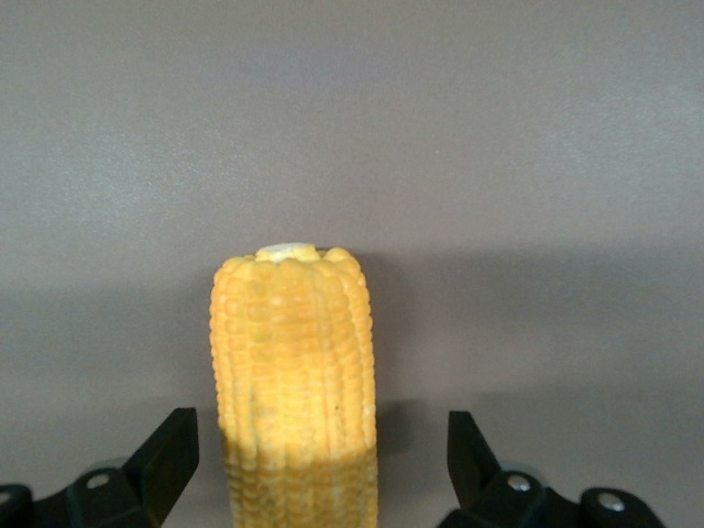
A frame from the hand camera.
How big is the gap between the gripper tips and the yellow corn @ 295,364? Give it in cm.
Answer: Approx. 5.6 centimetres.
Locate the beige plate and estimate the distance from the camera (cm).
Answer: Not in frame.
